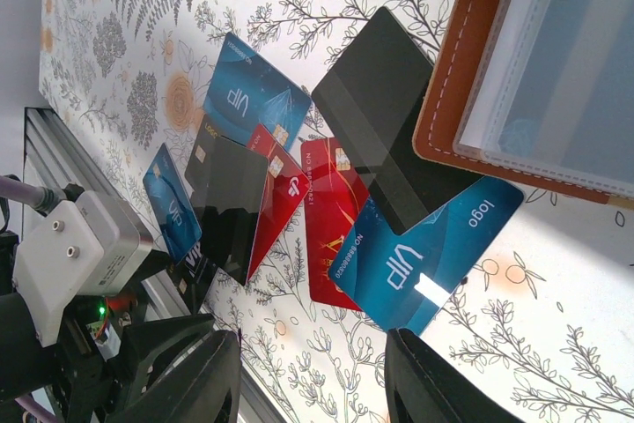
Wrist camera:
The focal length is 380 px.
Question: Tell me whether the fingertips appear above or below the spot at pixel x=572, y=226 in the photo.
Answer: below

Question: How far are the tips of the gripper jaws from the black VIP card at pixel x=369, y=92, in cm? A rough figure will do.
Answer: 12 cm

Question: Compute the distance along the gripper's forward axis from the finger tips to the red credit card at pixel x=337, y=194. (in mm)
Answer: 102 mm

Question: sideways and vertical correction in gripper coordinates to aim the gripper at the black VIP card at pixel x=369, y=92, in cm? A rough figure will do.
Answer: right: 2 cm, up: 5 cm

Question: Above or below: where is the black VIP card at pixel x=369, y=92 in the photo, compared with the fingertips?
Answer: above

